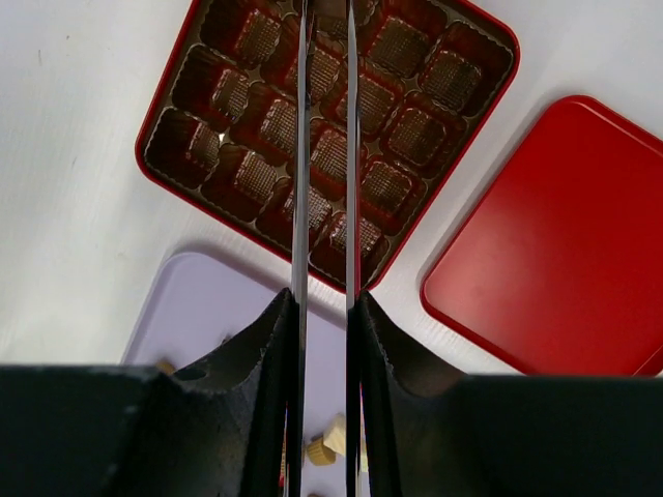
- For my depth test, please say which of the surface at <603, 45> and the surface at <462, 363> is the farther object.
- the surface at <462, 363>
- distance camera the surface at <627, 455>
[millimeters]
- 30 mm
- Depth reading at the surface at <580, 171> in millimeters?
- 282 mm
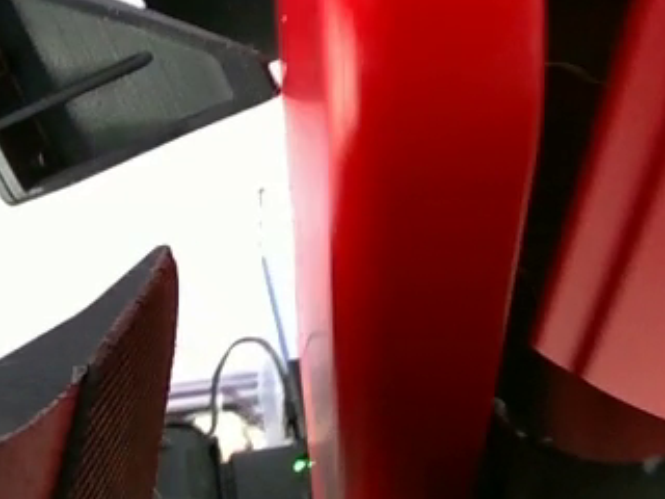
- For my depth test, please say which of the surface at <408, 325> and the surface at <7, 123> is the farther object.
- the surface at <7, 123>
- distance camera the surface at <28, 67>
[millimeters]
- 224 mm
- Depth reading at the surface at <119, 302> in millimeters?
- 116 mm
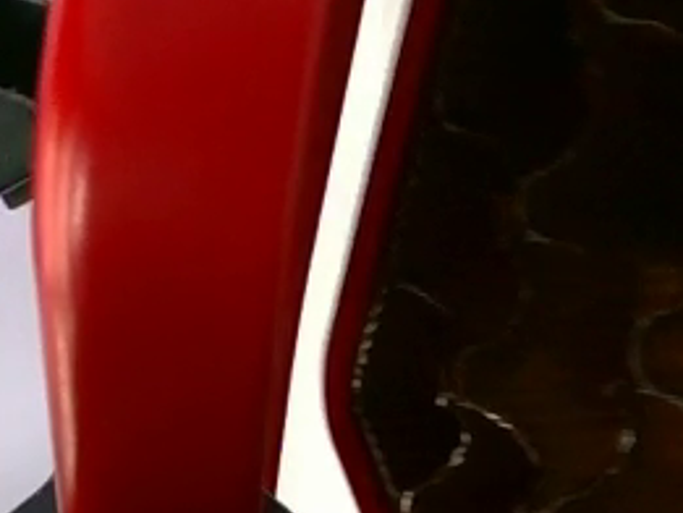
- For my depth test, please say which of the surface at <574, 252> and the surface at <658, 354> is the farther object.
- the surface at <574, 252>
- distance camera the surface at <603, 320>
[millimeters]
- 215 mm
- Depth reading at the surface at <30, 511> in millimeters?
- 99 mm
